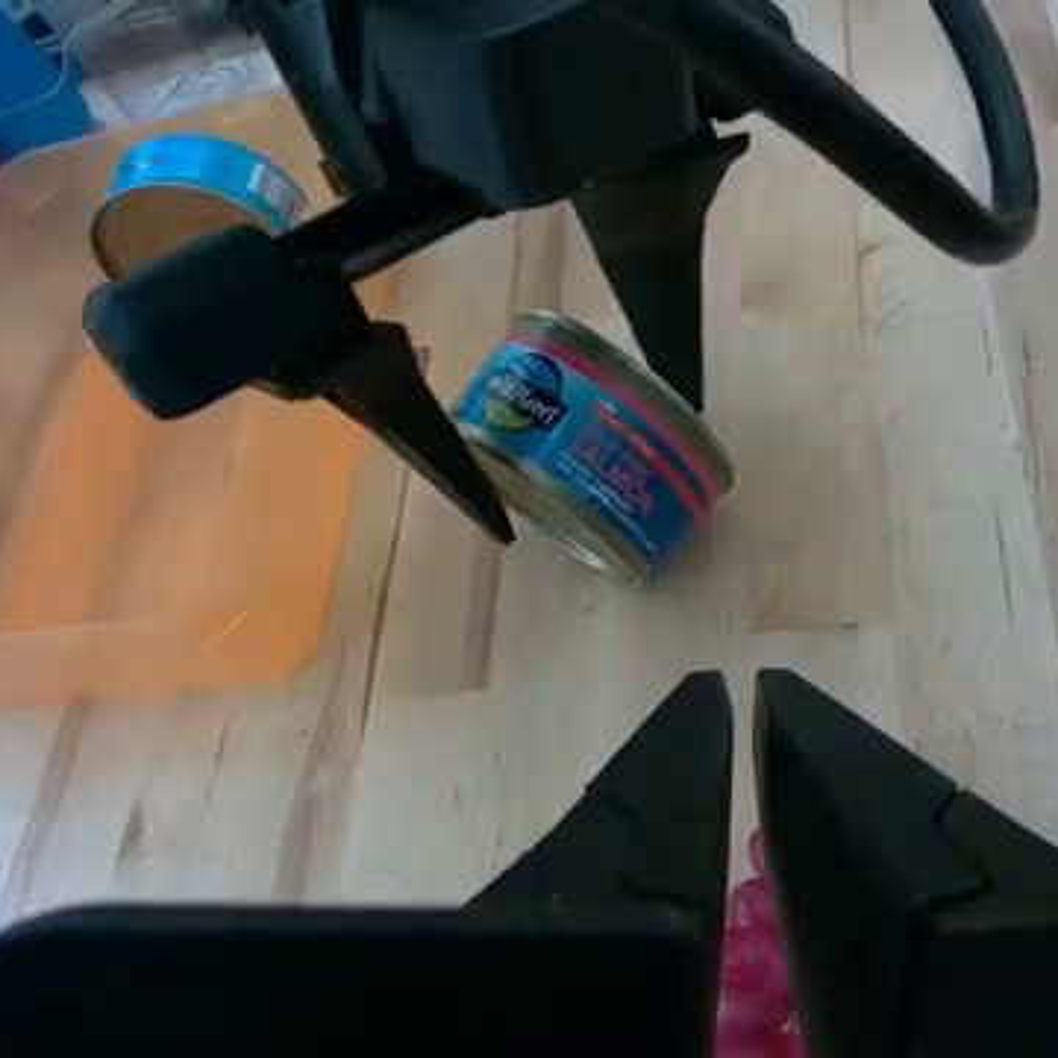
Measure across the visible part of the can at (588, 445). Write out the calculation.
True span ≈ 7.9 cm
Endpoints: (480, 365), (700, 527)
Span in pixels = √((700 − 480)² + (527 − 365)²) = 273 px
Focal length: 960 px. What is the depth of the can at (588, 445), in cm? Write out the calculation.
Depth = focal length × true span ÷ span in pixels = 960 × 7.9 ÷ 273 = 27.8 cm
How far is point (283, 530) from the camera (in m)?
0.318
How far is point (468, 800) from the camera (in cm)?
29.6
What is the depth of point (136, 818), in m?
0.326
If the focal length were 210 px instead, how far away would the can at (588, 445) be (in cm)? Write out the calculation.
Depth = focal length × true span ÷ span in pixels = 210 × 7.9 ÷ 273 = 6.1 cm
